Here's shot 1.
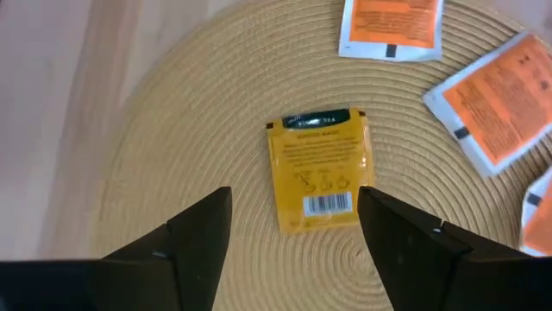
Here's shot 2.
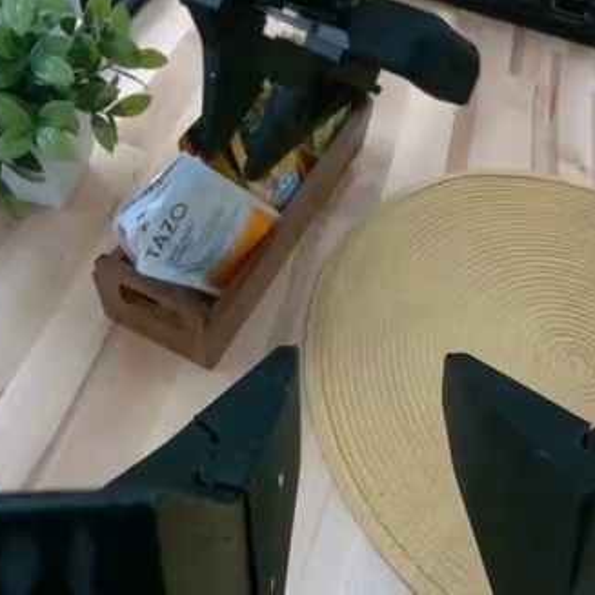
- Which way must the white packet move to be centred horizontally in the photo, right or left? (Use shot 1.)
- Left.
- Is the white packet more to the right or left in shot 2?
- Left.
